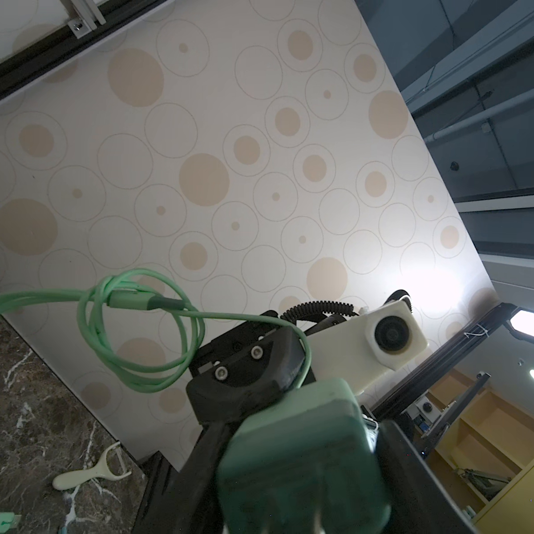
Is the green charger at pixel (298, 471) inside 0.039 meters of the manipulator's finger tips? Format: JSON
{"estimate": true}
